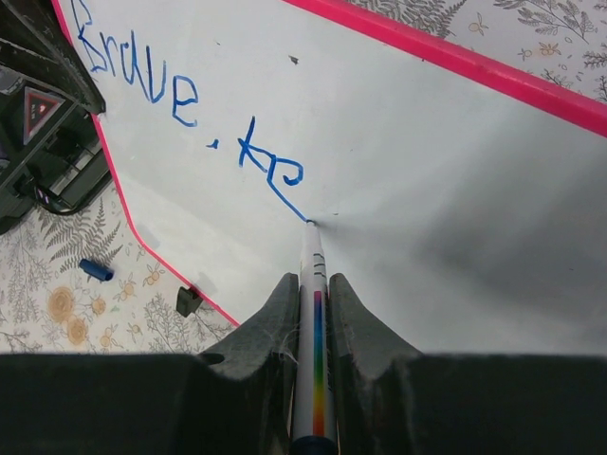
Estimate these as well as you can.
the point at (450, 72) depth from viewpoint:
11.7 cm.
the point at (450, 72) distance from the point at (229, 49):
9.7 cm.
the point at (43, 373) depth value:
3.4 cm.
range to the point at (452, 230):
14.7 cm.
